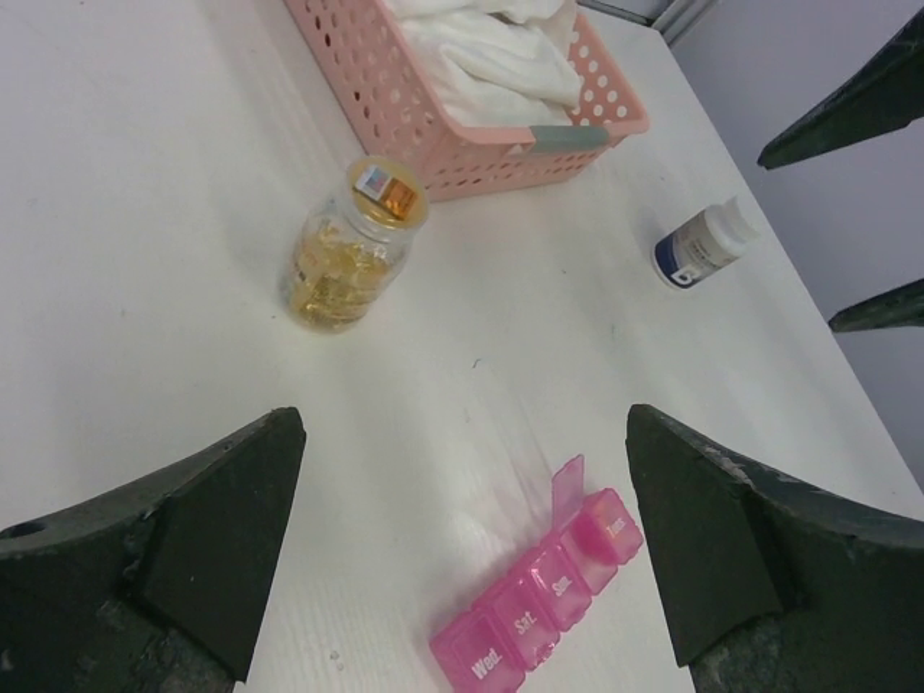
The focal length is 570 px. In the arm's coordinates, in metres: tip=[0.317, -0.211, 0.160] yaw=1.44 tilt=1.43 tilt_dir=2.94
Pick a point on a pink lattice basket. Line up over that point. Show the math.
Pink lattice basket: at (399, 119)
Going straight down, the gripper lands at: (306, 529)
Gap right in the picture ~ 0.006 m
Gap up in the picture ~ 0.227 m
Picture right, in the arm's axes = (cos(yaw), sin(yaw)) = (cos(1.44), sin(1.44)) = (0.130, 0.991)
Picture up, in the arm's axes = (-sin(yaw), cos(yaw)) = (-0.991, 0.130)
Move = gap right * picture right + gap up * picture up = 0.006 * (0.130, 0.991) + 0.227 * (-0.991, 0.130) = (-0.224, 0.035) m
New position = tip + move = (0.317, -0.211) + (-0.224, 0.035) = (0.093, -0.176) m
Distance to move = sqrt((-0.224)**2 + 0.035**2) = 0.227 m
Already lined up (within 0.02 m)? 0.227 >= 0.02, so no
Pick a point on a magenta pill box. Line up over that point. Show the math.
Magenta pill box: at (498, 641)
Going straight down, the gripper lands at: (306, 529)
Gap right in the picture ~ 0.092 m
Gap up in the picture ~ -0.045 m
Picture right, in the arm's axes = (cos(yaw), sin(yaw)) = (cos(1.44), sin(1.44)) = (0.130, 0.991)
Picture up, in the arm's axes = (-sin(yaw), cos(yaw)) = (-0.991, 0.130)
Move = gap right * picture right + gap up * picture up = 0.092 * (0.130, 0.991) + (-0.045) * (-0.991, 0.130) = (0.057, 0.085) m
New position = tip + move = (0.317, -0.211) + (0.057, 0.085) = (0.374, -0.126) m
Distance to move = sqrt(0.057**2 + 0.085**2) = 0.102 m
Already lined up (within 0.02 m)? 0.102 >= 0.02, so no
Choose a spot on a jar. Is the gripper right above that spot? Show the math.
Jar: at (354, 244)
Going straight down, the gripper lands at: (306, 529)
Gap right in the picture ~ -0.016 m, after correcting for the viewing angle (in raw pixels, the point is right of the landing spot)
Gap up in the picture ~ 0.104 m
Picture right, in the arm's axes = (cos(yaw), sin(yaw)) = (cos(1.44), sin(1.44)) = (0.130, 0.991)
Picture up, in the arm's axes = (-sin(yaw), cos(yaw)) = (-0.991, 0.130)
Move = gap right * picture right + gap up * picture up = -0.016 * (0.130, 0.991) + 0.104 * (-0.991, 0.130) = (-0.105, -0.002) m
New position = tip + move = (0.317, -0.211) + (-0.105, -0.002) = (0.212, -0.213) m
Distance to move = sqrt((-0.105)**2 + (-0.002)**2) = 0.105 m
Lined up (within 0.02 m)? 0.105 >= 0.02, so no
